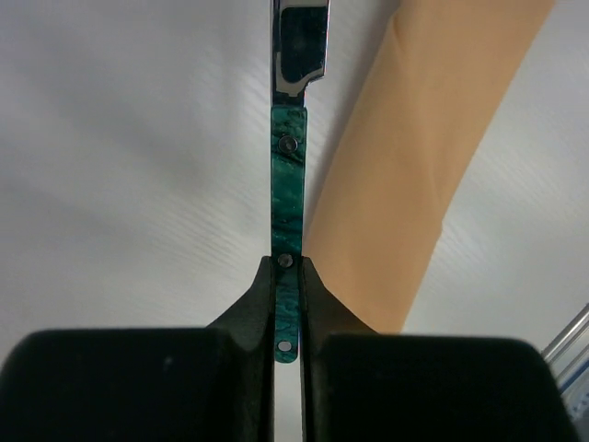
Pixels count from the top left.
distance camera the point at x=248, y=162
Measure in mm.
205 mm

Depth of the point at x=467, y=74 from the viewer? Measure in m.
0.208 m

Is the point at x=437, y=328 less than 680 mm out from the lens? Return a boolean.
True

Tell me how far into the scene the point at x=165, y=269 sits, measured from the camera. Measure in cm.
21.6 cm

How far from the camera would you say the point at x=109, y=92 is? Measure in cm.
17.5 cm

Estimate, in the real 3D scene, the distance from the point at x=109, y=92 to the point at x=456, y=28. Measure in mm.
185 mm

